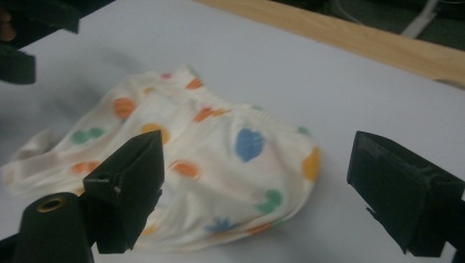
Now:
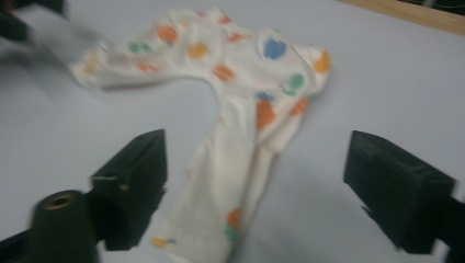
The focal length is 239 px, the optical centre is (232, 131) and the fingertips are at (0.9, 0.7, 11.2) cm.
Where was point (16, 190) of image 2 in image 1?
out of view
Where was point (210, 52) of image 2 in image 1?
[169, 137]
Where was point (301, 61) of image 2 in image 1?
[280, 169]
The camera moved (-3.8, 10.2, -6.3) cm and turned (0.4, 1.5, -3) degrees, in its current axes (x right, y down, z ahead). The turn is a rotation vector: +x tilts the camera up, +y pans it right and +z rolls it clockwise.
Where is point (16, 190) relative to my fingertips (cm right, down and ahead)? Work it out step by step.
In image 1: out of view, so can't triangulate
Depth ≈ 20.2 cm
Right of the camera = (x − centre x) × depth ÷ focal length = (16 − 232) × 20.2 ÷ 239 = -18.3 cm
Down from the camera = (y − centre y) × depth ÷ focal length = (190 − 131) × 20.2 ÷ 239 = 5.0 cm
From the fingertips = (right, down, depth) − fingertips = (-18.3, 5.0, 20.2) − (0.9, 0.7, 11.2) = (-19.2, 4.3, 9.0) cm
Between the fingers? no
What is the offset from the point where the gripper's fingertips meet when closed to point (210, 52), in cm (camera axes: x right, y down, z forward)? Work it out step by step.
In image 1: (169, 137)
Lens distortion: small
Corrected for the turn = (169, 137) rotated by (-0.4, -1.5, 3) degrees = (162, 135)
Parallax in y = 135 − 52 = 83 px
Pixels from centre = 135 − 131 = 4 px
Depth = (focal length × move down − pixels from centre × move ahead) ÷ parallax = (239 × 10.2 − 4 × (-6.3)) ÷ 83 = (2437.8 − (-25.2)) ÷ 83 = 2463 ÷ 83 = 29.7 cm
Right of the camera = (x − centre x) × depth ÷ focal length = (210 − 232) × 29.7 ÷ 239 = -2.7 cm
Down from the camera = (y − centre y) × depth ÷ focal length = (52 − 131) × 29.7 ÷ 239 = -9.8 cm
From the fingertips = (right, down, depth) − fingertips = (-2.7, -9.8, 29.7) − (0.9, 0.7, 11.2) = (-3.6, -10.5, 18.5) cm
Between the fingers? no
